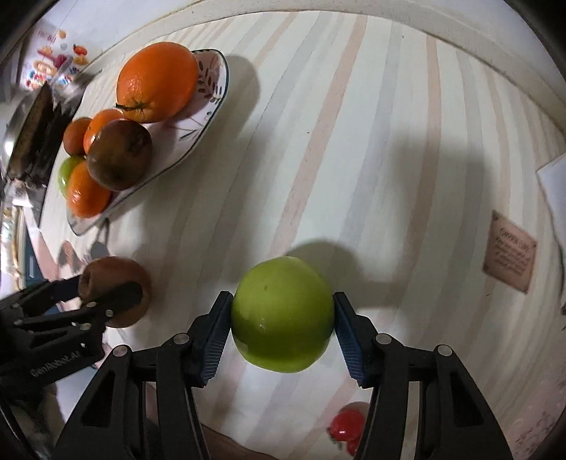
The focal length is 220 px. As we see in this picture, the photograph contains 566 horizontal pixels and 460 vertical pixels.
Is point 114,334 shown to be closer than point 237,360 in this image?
No

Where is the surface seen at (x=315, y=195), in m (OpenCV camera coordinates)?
(0.022, -0.029, 0.140)

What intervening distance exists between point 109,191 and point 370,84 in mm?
262

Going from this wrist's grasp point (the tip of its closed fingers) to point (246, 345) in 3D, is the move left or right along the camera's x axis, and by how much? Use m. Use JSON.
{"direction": "left", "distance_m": 0.017}

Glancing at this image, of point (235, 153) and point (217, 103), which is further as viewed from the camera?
point (235, 153)

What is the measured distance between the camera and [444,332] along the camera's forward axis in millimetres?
111

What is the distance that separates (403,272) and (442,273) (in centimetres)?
3.0

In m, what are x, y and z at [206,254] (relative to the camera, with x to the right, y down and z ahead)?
(-0.056, 0.011, 0.156)

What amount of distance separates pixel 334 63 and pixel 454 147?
12.3 cm

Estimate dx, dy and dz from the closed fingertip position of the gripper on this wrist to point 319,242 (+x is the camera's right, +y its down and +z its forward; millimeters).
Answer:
(23, -35, 9)

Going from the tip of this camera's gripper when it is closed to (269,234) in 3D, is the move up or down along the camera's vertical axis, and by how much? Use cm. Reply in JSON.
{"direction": "up", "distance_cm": 4.0}

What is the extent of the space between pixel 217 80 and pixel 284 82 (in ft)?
0.19

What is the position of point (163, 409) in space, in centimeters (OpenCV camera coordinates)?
(-3.2, 4.6, 3.9)

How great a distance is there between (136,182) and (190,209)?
6.0cm

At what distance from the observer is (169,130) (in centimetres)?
16.8

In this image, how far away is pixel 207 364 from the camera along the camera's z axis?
0.07 meters

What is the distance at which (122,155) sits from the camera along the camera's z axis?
128 millimetres

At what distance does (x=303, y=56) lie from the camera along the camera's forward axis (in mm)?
150

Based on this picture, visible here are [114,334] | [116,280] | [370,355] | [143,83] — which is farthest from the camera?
[114,334]

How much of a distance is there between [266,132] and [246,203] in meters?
0.06

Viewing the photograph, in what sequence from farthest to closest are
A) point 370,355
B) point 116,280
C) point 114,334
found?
point 114,334, point 116,280, point 370,355

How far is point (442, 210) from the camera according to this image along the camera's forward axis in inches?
4.67

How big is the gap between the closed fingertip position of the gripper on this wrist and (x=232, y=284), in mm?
42

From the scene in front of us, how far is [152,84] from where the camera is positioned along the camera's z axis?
0.11 meters

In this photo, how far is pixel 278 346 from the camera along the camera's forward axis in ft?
0.29

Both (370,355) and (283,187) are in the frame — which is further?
(283,187)

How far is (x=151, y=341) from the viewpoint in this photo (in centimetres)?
16.7
